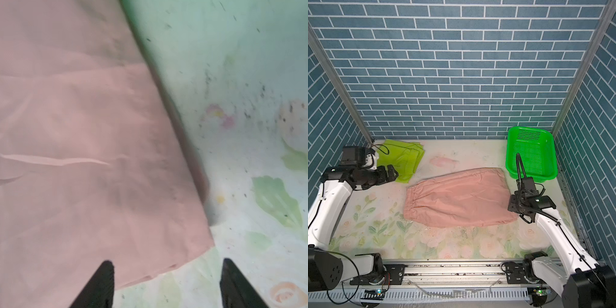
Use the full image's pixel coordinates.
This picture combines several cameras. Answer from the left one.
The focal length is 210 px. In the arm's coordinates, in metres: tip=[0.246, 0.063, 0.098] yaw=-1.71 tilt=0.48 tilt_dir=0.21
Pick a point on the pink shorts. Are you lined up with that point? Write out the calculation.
Pink shorts: pixel (9, 121)
Where the gripper would land: (179, 209)
Gap right in the image ≈ -0.144 m
Gap up in the image ≈ 0.074 m
Image right, in the arm's axes = (cos(yaw), sin(yaw)) = (cos(-1.71), sin(-1.71)) = (-0.139, -0.990)
Image up, in the arm's axes = (-sin(yaw), cos(yaw)) = (0.990, -0.139)
Move = gap right × image right + gap up × image up = -0.144 × (-0.139, -0.990) + 0.074 × (0.990, -0.139) = (0.093, 0.132) m
Goal = tip + move = (0.246, 0.063) + (0.093, 0.132) = (0.339, 0.195) m
Distance to move = √(0.093² + 0.132²) = 0.161 m
Lined up (within 0.02 m)? 0.161 ≥ 0.02, so no
